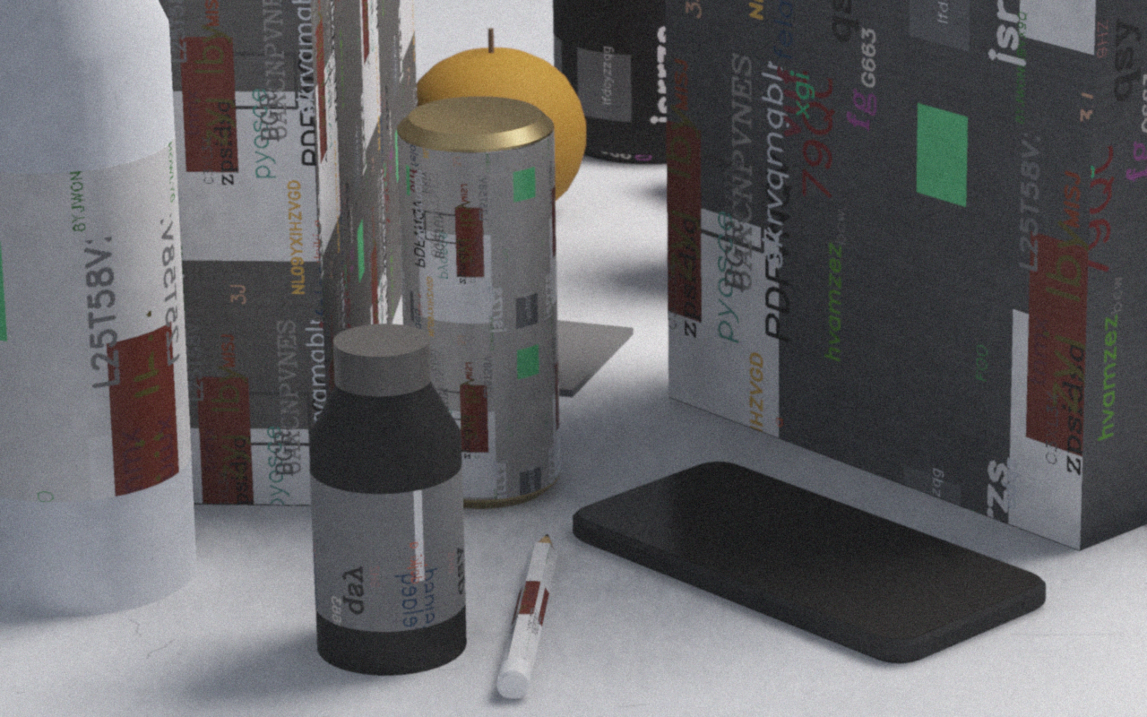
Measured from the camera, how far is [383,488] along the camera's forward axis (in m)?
1.261

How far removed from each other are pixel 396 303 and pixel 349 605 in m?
0.339

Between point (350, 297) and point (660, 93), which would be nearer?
point (350, 297)

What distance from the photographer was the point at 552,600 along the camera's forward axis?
133.5cm

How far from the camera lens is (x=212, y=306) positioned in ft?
4.567

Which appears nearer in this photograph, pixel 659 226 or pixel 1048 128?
pixel 1048 128

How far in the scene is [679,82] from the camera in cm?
146.2

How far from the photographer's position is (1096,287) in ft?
4.388

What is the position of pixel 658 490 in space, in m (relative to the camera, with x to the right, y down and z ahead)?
(0.029, 0.045, 1.402)

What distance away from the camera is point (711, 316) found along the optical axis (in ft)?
4.852

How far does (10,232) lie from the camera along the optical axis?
1.286m

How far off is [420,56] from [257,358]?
22.33 inches

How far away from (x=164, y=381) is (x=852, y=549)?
0.232m

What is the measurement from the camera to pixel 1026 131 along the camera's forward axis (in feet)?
4.390

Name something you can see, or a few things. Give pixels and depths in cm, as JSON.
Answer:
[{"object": "bottle", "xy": [387, 509], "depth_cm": 126.3}, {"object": "can", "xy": [486, 284], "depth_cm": 137.9}]

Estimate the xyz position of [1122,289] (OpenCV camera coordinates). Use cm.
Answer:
(18.0, -2.2, 134.7)

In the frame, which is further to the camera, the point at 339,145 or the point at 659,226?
the point at 659,226

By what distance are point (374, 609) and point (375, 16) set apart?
1.068ft
